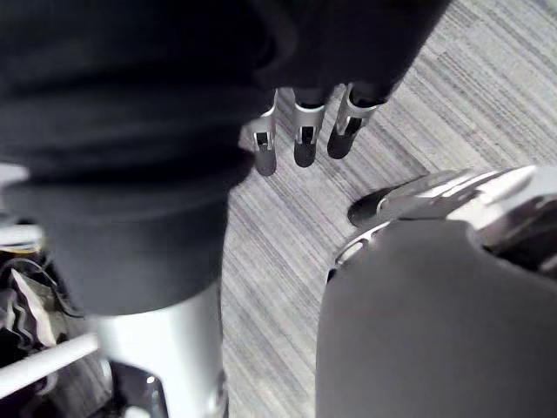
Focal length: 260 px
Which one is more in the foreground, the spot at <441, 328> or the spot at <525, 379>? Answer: The spot at <525, 379>
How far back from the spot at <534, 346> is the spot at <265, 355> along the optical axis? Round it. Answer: 52 centimetres
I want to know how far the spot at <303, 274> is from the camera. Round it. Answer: 56 centimetres
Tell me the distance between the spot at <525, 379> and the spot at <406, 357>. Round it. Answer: 4 centimetres
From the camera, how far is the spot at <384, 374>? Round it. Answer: 11 centimetres
